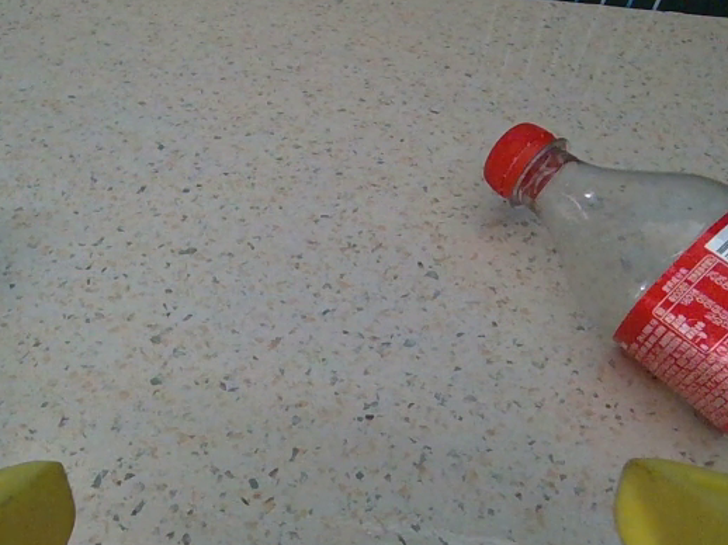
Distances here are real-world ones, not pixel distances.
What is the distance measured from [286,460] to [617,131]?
24.9cm

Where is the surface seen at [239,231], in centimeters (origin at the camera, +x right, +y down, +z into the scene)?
(-5.4, -1.8, 23.5)

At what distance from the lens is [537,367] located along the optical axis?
0.661 ft

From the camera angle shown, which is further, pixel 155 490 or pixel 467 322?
pixel 467 322

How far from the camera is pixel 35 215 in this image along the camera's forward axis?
23.3cm

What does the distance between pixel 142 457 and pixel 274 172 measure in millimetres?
145

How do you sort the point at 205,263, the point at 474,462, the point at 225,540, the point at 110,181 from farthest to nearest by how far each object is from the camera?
the point at 110,181 > the point at 205,263 > the point at 474,462 > the point at 225,540

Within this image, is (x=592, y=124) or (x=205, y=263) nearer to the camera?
(x=205, y=263)

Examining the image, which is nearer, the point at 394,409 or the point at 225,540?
the point at 225,540

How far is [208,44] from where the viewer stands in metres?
0.34

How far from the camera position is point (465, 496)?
0.17 m

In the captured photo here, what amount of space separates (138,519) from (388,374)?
3.62 inches

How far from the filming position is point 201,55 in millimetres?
327

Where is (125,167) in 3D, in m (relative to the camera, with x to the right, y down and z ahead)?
(-0.114, -0.050, 0.257)

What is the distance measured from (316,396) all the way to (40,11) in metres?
0.33

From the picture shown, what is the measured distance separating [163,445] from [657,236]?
17.3cm

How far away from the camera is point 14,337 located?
0.19m

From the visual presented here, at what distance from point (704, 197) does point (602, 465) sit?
9.2cm

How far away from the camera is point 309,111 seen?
0.30 metres

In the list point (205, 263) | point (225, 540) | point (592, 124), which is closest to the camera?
point (225, 540)

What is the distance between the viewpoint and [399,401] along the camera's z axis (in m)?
0.19

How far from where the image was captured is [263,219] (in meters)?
0.24

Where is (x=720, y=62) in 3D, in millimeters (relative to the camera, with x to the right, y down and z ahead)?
(226, -133, 362)
